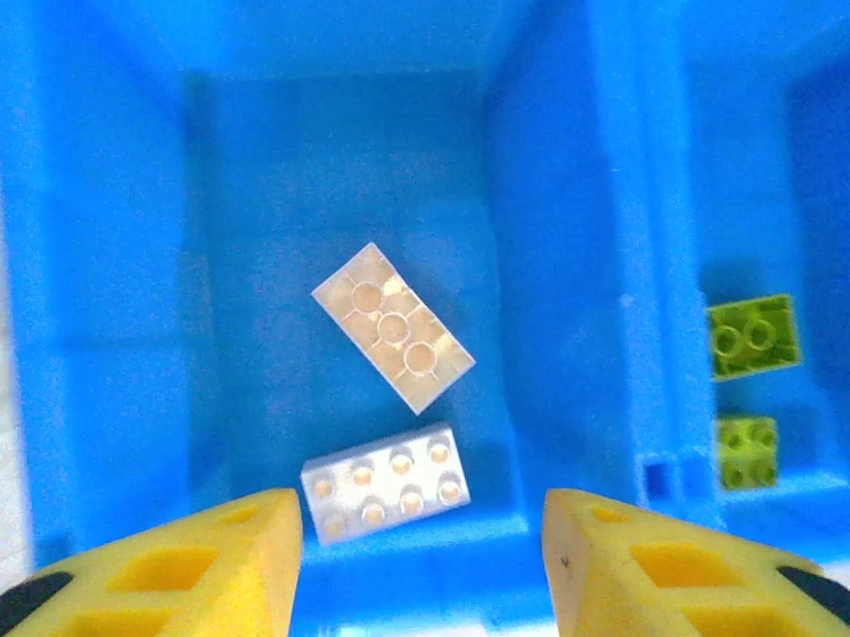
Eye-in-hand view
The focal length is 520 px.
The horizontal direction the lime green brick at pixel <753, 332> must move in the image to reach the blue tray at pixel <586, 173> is left.
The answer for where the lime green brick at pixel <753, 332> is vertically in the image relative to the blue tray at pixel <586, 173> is down.
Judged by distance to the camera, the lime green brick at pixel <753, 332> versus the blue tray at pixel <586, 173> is farther.
